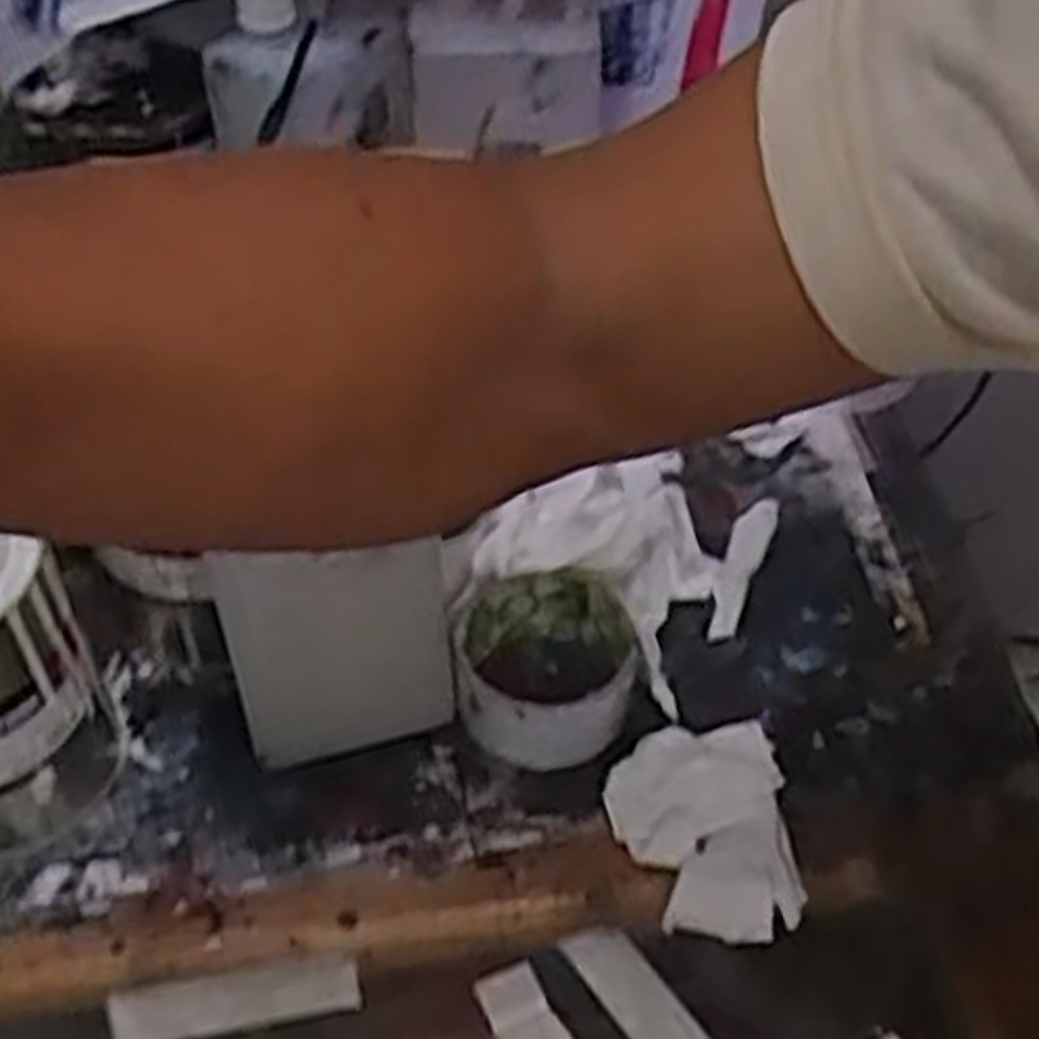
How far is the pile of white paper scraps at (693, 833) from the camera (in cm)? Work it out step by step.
Endpoints: (734, 724), (734, 944)
Physical size ≈ 9.8 cm
Size in pixels = 944 - 724 = 220 px
Focal length ≈ 1440 px
Distance = focal length × physical size / size in pixels = 1440 × 9.8 / 220 = 64.1 cm
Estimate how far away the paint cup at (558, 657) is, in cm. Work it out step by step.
Endpoints: (548, 570), (548, 773)
Physical size ≈ 9.6 cm
Size in pixels = 773 - 570 = 203 px
Distance = focal length × physical size / size in pixels = 1440 × 9.6 / 203 = 68.1 cm
